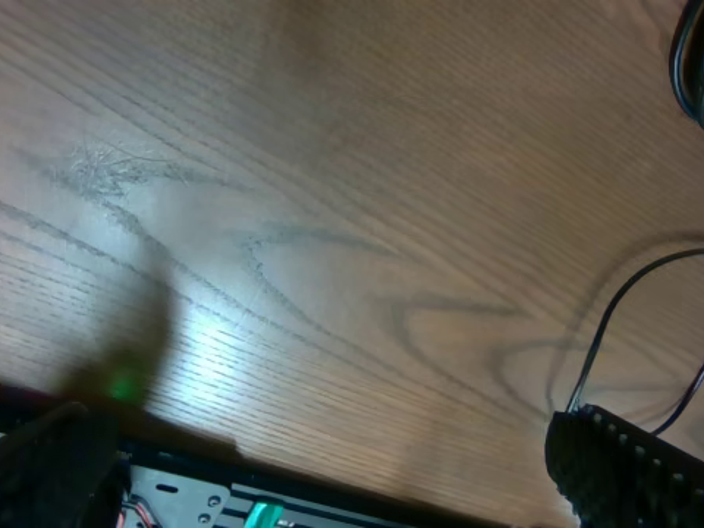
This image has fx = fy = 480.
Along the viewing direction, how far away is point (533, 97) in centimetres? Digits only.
28.9
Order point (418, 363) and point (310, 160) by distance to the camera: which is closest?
point (310, 160)
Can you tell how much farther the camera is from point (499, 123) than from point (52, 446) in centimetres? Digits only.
21.4
